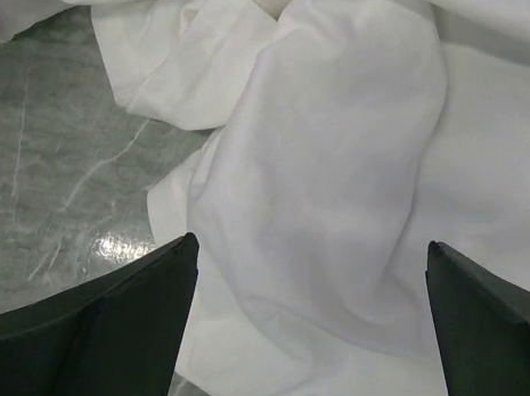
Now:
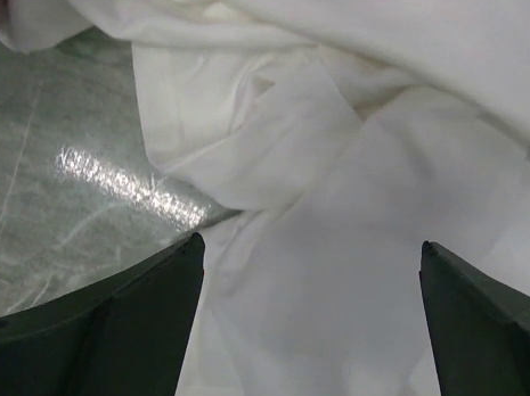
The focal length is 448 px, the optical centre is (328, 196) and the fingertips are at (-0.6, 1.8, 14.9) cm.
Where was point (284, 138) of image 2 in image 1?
[217, 54]
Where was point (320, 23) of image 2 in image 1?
out of view
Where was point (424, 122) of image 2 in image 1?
[329, 3]
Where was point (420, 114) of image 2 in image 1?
out of view
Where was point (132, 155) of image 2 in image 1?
[110, 115]
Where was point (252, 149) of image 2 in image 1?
[193, 71]
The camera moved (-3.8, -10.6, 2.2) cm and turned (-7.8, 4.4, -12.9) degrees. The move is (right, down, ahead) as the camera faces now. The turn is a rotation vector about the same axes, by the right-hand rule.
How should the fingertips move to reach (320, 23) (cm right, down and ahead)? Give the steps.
In image 1: out of view, so can't triangulate
Estimated depth ≈ 19.7 cm
Right of the camera = (x - centre x) × depth / focal length = (320 - 328) × 19.7 / 448 = -0.4 cm
Down from the camera = (y - centre y) × depth / focal length = (23 - 196) × 19.7 / 448 = -7.6 cm
From the fingertips = (right, down, depth) - fingertips = (-0.4, -7.6, 19.7) - (-0.6, 1.8, 14.9) = (0.2, -9.4, 4.8) cm
Would the fingertips close on that exact spot? no
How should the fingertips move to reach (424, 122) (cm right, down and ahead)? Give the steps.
In image 1: (329, 3)
Lens distortion: small
Corrected for the turn = (329, 3) rotated by (7.8, -4.4, 12.9) degrees = (347, -72)
Parallax in y = -72 - 122 = -194 px
Pixels from centre = -72 - 196 = -268 px
Depth = (focal length × move down - pixels from centre × move ahead) / parallax = (448 × (-10.6) - (-268) × 2.2) / (-194) = (-4748.8 - (-589.6)) / (-194) = -4159.2 / (-194) = 21.4 cm
Right of the camera = (x - centre x) × depth / focal length = (424 - 328) × 21.4 / 448 = 4.6 cm
Down from the camera = (y - centre y) × depth / focal length = (122 - 196) × 21.4 / 448 = -3.5 cm
From the fingertips = (right, down, depth) - fingertips = (4.6, -3.5, 21.4) - (-0.6, 1.8, 14.9) = (5.2, -5.3, 6.5) cm
Would the fingertips close on that exact spot? no
